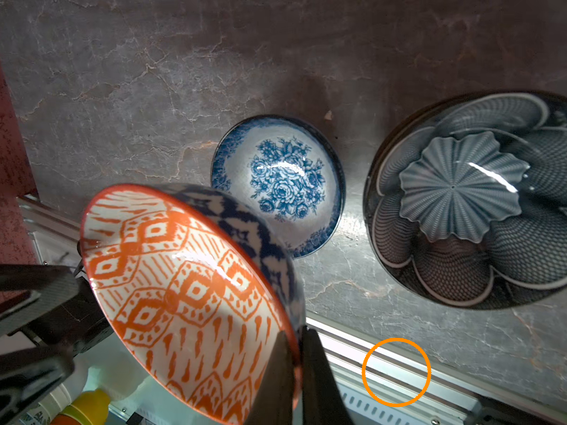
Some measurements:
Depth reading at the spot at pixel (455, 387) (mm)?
289 mm
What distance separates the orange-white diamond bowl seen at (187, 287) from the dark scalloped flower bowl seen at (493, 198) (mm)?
206 mm
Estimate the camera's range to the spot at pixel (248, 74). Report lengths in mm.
246 mm
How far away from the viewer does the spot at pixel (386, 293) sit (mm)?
275 mm
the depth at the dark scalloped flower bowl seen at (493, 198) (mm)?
151 mm
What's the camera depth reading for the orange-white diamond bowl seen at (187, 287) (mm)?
155 mm
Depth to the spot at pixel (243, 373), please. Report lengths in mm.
133 mm
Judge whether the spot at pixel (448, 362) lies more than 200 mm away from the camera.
yes
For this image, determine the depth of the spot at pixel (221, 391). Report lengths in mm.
131 mm
